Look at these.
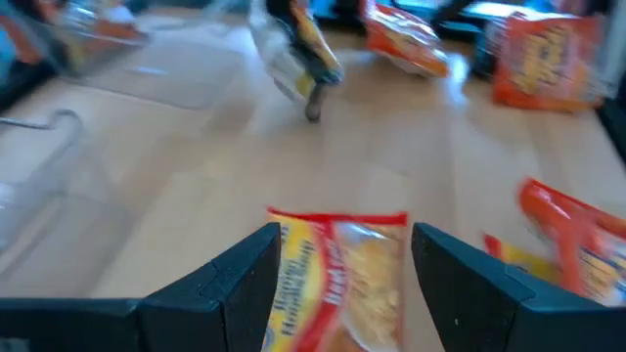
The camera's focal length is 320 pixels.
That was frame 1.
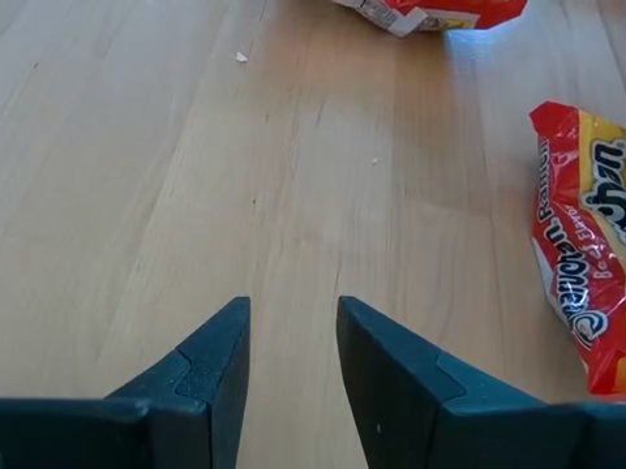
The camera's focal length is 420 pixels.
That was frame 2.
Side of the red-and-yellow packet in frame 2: right.
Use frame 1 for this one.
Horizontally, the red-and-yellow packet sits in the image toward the right.
